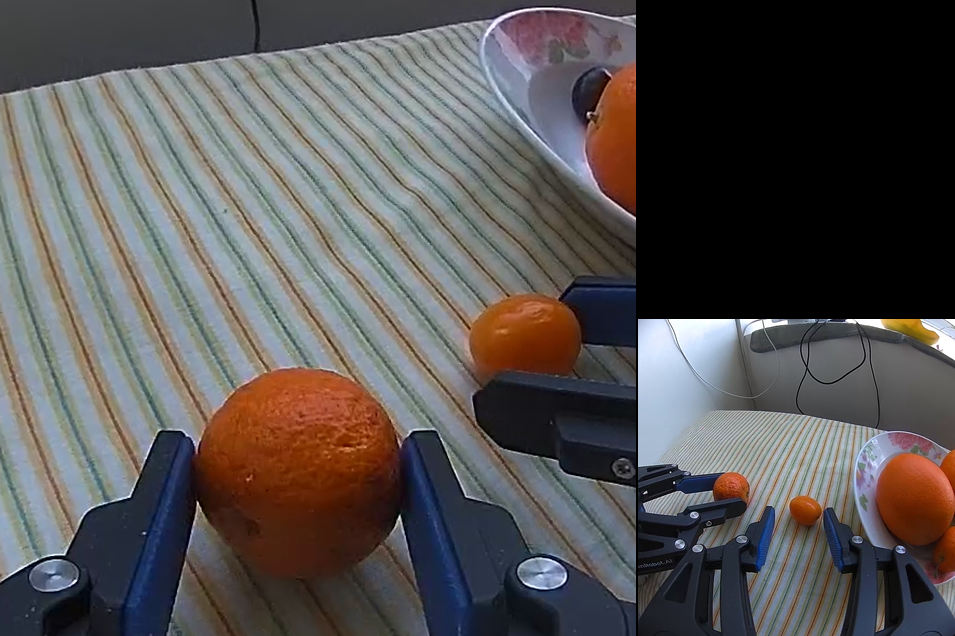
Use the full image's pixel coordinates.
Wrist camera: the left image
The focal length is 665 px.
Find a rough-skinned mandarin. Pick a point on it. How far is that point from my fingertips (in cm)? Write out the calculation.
Where the fingertips would meet: at (296, 451), depth: about 13.1 cm
Rough-skinned mandarin: at (299, 474), depth: about 10.2 cm
Ahead = object depth - fingertip depth = 10.2 - 13.1 = -2.9 cm
Right of the fingertips: about 0.0 cm
Down from the fingertips: about -0.4 cm
Distance = sqrt(ahead^2 + right^2 + down^2) = sqrt((-2.9)^2 + 0.0^2 + (-0.4)^2) = 2.9 cm
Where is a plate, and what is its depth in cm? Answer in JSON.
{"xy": [512, 67], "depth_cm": 23.6}
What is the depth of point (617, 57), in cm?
27.2
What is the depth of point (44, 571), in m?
0.076
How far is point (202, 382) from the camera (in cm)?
15.3
